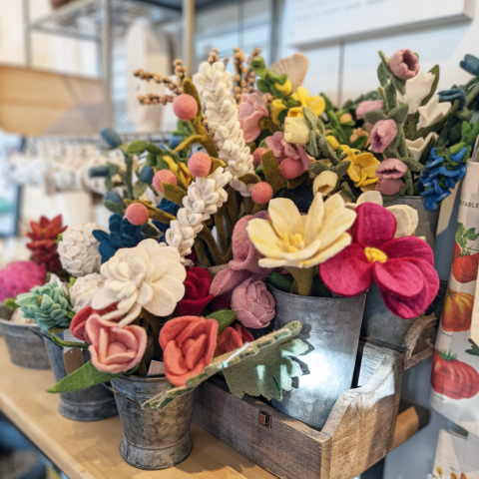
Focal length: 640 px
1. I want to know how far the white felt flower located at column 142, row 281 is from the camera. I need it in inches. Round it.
26 inches.
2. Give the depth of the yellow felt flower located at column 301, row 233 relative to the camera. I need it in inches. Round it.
26 inches.
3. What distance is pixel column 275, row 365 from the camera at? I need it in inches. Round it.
28 inches.
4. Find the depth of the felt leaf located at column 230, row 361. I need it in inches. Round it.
26 inches.
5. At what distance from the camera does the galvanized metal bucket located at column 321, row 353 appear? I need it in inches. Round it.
28 inches.
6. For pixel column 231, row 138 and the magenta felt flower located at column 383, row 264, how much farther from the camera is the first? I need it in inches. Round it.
4 inches.
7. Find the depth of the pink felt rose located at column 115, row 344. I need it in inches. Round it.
26 inches.
